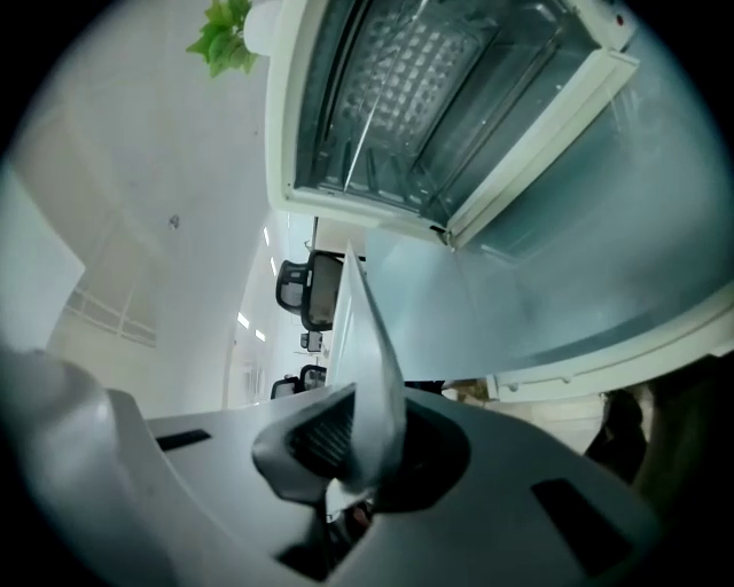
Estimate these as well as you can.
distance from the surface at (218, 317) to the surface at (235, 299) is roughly 382 mm
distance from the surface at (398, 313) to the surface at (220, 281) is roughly 3084 mm
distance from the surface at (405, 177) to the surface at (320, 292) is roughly 788 mm
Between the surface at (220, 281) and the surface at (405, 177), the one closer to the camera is the surface at (405, 177).
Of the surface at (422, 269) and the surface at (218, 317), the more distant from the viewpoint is the surface at (218, 317).
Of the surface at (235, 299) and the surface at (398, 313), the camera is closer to the surface at (398, 313).
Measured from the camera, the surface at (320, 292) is 938 mm away.
